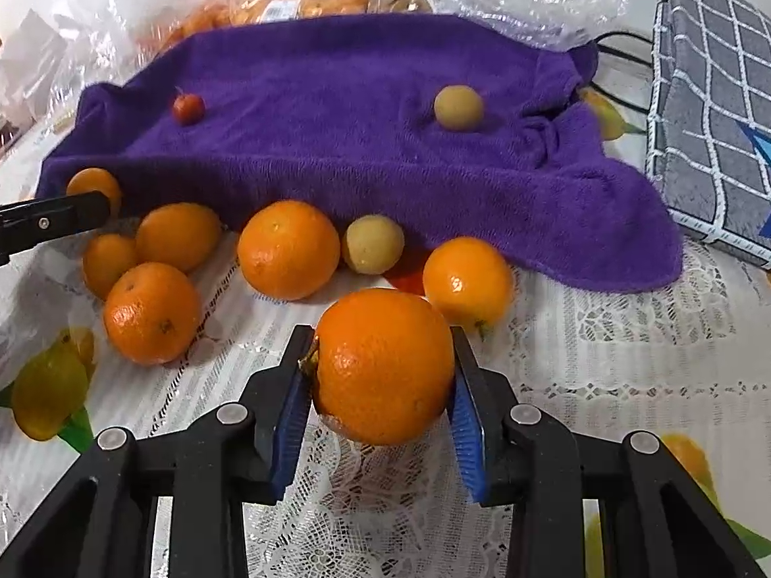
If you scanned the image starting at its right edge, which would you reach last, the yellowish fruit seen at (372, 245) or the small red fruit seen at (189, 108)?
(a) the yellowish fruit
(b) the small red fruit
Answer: (b) the small red fruit
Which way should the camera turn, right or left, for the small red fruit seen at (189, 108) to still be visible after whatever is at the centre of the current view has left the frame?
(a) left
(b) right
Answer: (a) left
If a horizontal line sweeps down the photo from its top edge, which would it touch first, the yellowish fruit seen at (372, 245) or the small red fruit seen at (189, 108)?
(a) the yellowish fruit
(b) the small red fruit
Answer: (b) the small red fruit
